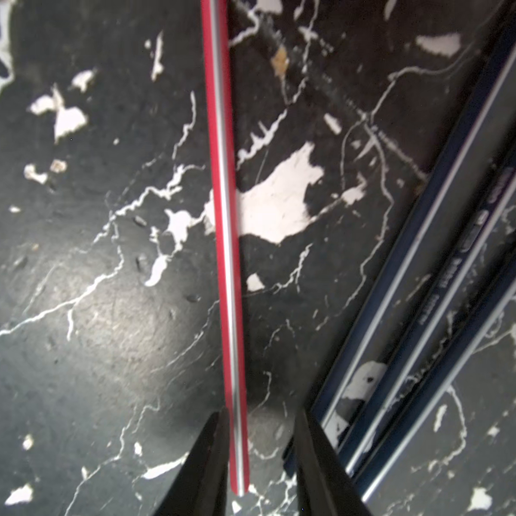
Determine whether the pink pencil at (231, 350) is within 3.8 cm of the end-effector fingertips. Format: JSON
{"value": true}

